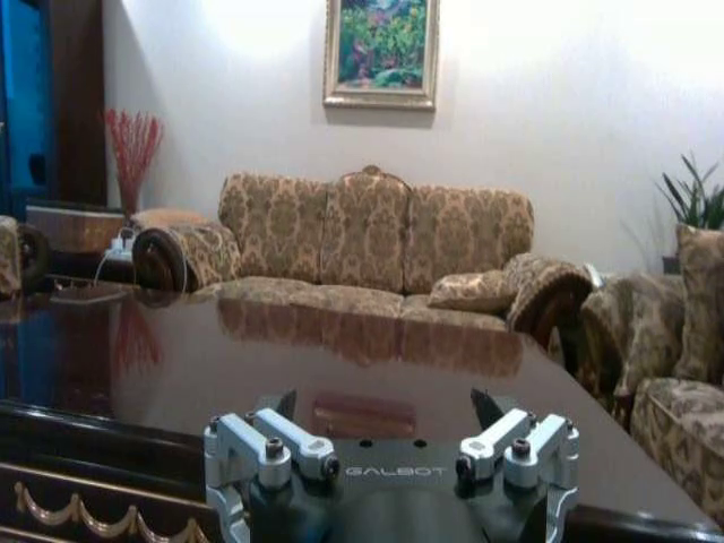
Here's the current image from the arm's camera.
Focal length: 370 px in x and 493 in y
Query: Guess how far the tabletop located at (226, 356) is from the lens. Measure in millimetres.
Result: 878 mm
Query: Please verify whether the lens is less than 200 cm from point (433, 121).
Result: no
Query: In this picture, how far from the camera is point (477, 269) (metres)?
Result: 2.163 m
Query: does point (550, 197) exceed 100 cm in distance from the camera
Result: yes
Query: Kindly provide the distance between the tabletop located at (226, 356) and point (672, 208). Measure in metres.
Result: 2.754 m
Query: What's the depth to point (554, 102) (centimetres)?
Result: 238.5 cm
